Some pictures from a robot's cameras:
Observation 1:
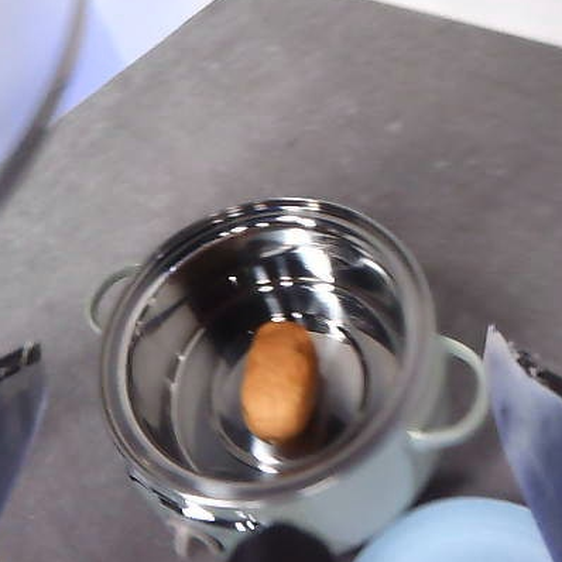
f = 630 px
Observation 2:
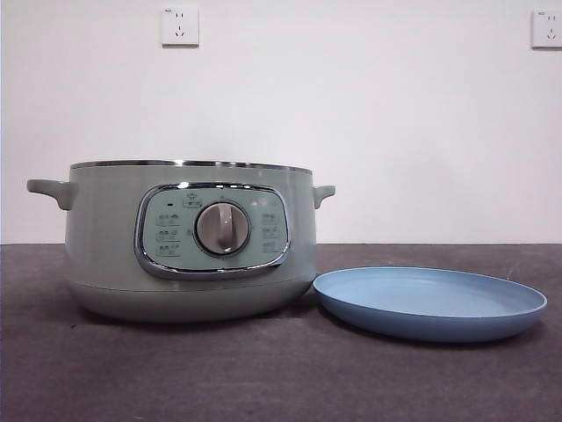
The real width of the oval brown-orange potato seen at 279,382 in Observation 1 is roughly 0.055m.
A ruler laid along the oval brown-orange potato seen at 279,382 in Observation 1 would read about 0.087m.
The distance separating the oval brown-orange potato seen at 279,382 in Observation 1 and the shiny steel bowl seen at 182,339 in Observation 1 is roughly 0.122m.
